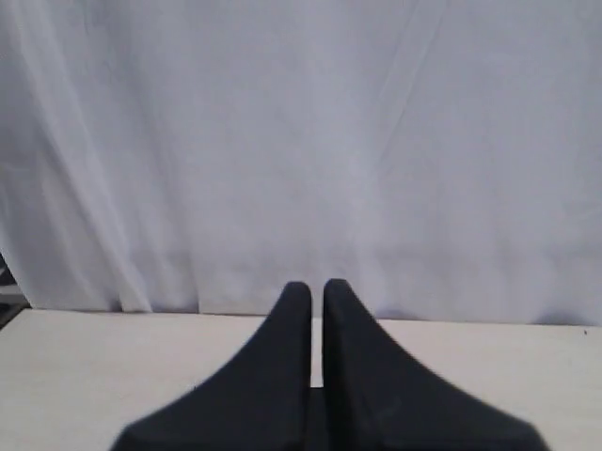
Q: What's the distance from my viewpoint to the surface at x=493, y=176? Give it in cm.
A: 57.6 cm
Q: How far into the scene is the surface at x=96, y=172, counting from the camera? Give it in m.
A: 0.721 m
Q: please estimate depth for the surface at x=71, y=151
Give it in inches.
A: 27.4 in
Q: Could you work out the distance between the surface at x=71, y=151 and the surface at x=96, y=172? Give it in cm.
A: 4.6 cm
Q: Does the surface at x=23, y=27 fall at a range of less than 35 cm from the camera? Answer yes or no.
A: no
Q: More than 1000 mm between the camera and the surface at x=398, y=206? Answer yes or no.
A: no
